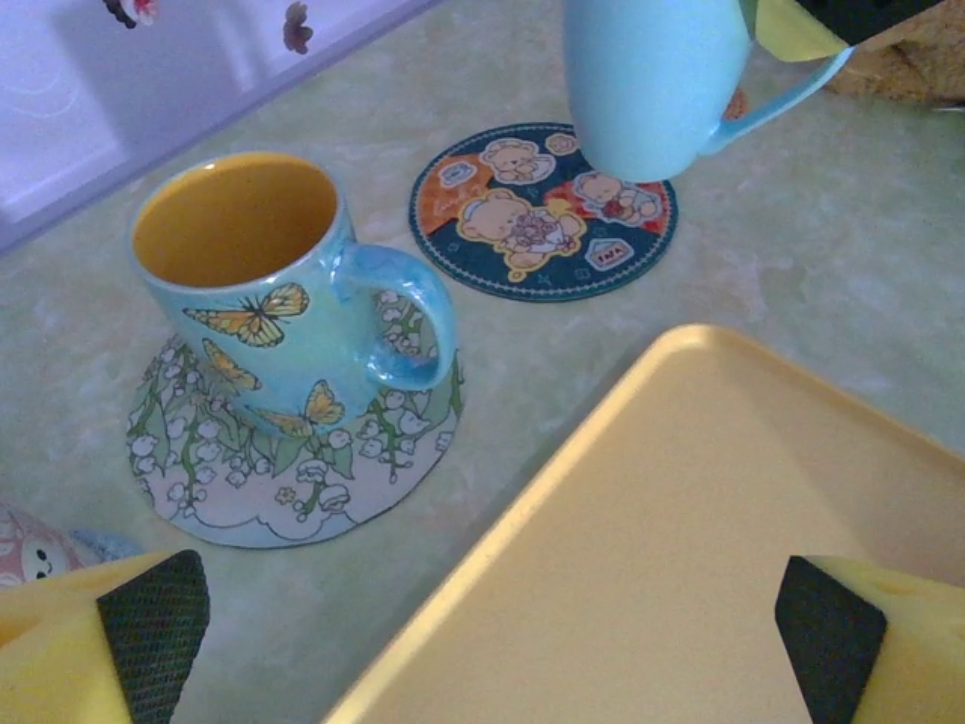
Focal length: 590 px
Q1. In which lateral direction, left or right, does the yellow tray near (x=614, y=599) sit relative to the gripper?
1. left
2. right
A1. 2

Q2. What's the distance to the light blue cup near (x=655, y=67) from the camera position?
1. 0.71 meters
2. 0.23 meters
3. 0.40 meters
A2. 2

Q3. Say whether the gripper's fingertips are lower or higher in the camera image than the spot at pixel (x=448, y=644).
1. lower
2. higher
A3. 2

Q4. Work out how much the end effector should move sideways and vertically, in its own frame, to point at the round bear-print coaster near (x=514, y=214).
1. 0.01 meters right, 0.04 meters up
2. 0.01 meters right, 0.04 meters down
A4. 2

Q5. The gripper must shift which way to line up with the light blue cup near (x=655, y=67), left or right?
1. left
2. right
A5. 2

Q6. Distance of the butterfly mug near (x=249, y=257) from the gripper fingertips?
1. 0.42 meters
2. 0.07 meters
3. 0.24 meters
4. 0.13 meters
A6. 3

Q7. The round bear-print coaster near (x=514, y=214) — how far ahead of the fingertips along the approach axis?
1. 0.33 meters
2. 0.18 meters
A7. 1

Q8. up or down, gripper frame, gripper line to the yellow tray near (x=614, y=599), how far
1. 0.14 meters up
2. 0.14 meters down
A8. 2

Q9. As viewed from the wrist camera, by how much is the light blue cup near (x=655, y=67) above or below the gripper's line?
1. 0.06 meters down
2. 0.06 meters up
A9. 2

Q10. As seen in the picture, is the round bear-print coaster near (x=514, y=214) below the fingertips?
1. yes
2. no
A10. 2

